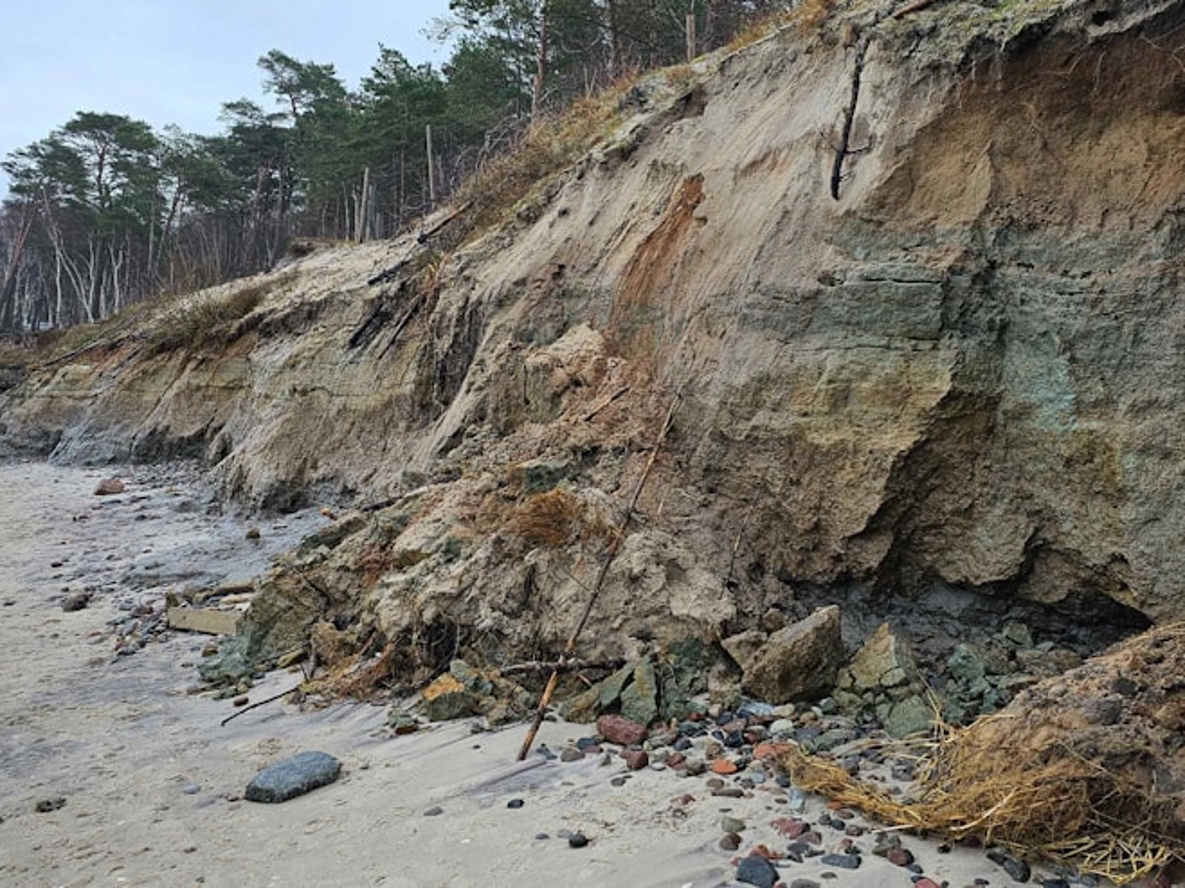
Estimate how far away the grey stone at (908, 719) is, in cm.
369.9
